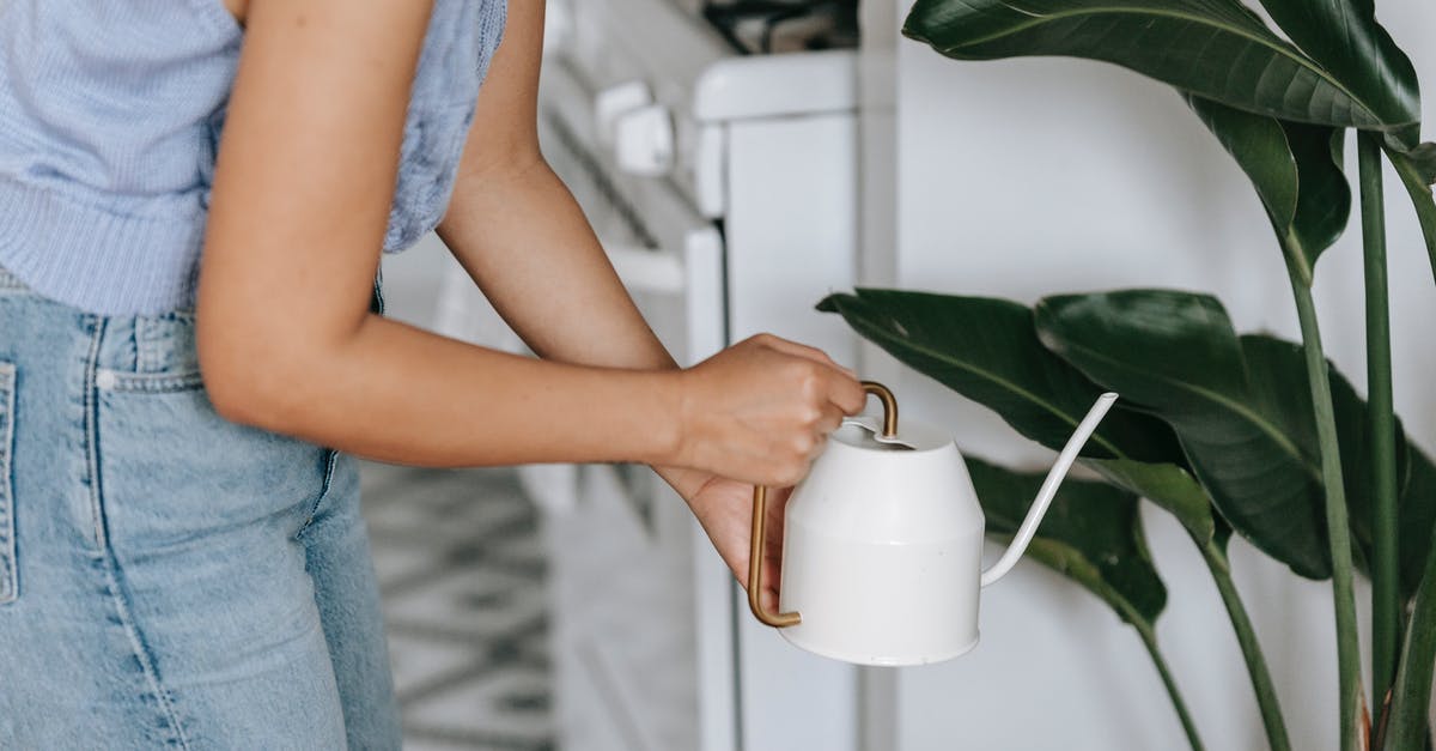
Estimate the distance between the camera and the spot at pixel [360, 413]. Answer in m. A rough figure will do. About 1.3 metres.
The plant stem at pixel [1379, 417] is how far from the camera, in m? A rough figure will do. About 1.5 metres.
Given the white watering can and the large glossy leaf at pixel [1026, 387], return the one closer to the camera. The white watering can.
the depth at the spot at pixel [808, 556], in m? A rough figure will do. About 1.4 metres.
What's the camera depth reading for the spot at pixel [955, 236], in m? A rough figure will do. About 1.9 metres.
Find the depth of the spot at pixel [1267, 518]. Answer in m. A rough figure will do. About 1.6 metres.
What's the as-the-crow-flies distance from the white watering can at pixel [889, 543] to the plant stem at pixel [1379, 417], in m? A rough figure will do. About 0.3 metres.
